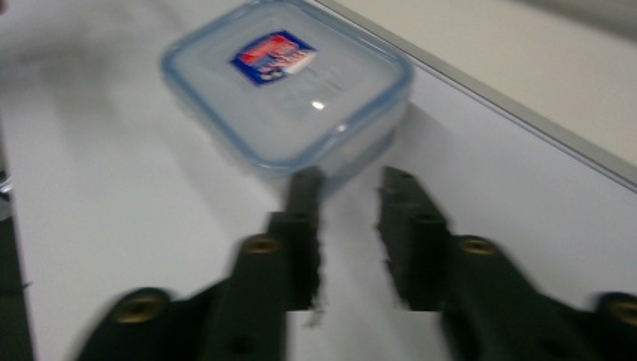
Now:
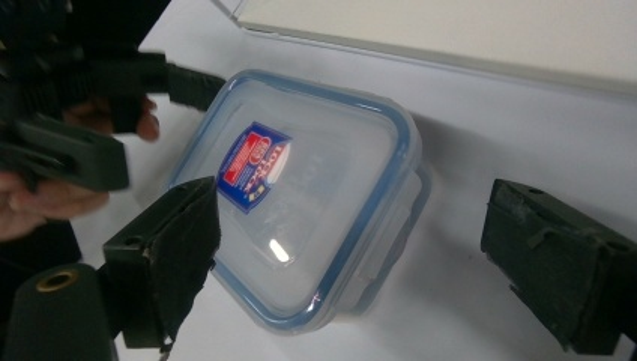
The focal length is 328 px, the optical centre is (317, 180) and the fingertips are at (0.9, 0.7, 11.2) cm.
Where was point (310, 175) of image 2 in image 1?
[325, 77]
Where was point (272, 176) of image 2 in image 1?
[292, 69]
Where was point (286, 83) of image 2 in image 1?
[322, 15]
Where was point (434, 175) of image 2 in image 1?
[398, 136]
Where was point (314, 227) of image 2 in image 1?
[317, 110]
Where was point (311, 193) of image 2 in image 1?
[322, 88]
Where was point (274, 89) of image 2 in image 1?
[308, 15]
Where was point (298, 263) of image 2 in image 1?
[294, 130]
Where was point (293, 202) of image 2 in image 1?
[304, 90]
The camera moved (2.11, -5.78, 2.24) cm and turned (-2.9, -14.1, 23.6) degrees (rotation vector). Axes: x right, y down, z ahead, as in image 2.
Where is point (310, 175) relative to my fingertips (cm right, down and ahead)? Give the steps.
In image 1: (325, 77)
Lens distortion: small
With the camera's turn undone = (325, 77) rotated by (2.9, 14.1, -23.6) degrees = (358, 45)
Disparity in y = 45 - 175 = -130 px
Pixels from centre = 45 - 180 = -135 px
Depth = (focal length * move down - pixels from centre * move ahead) / disparity = (328 * (-5.78) - (-135) * 2.24) / (-130) = (-1895.84 - (-302.4)) / (-130) = -1593.44 / (-130) = 12.3 cm
Right of the camera = (x - centre x) * depth / focal length = (310 - 317) * 12.3 / 328 = -0.3 cm
Down from the camera = (y - centre y) * depth / focal length = (175 - 180) * 12.3 / 328 = -0.2 cm
From the fingertips = (right, down, depth) - fingertips = (-0.3, -0.2, 12.3) - (0.9, 0.7, 11.2) = (-1.2, -0.9, 1.1) cm
Between the fingers? maybe
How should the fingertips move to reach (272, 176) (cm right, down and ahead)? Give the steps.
In image 1: (292, 69)
Lens distortion: small
With the camera's turn undone = (292, 69) rotated by (2.9, 14.1, -23.6) degrees = (325, 54)
Disparity in y = 54 - 176 = -122 px
Pixels from centre = 54 - 180 = -126 px
Depth = (focal length * move down - pixels from centre * move ahead) / disparity = (328 * (-5.78) - (-126) * 2.24) / (-122) = (-1895.84 - (-282.24)) / (-122) = -1613.6 / (-122) = 13.2 cm
Right of the camera = (x - centre x) * depth / focal length = (272 - 317) * 13.2 / 328 = -1.8 cm
Down from the camera = (y - centre y) * depth / focal length = (176 - 180) * 13.2 / 328 = -0.2 cm
From the fingertips = (right, down, depth) - fingertips = (-1.8, -0.2, 13.2) - (0.9, 0.7, 11.2) = (-2.7, -0.9, 2.0) cm
Between the fingers? no
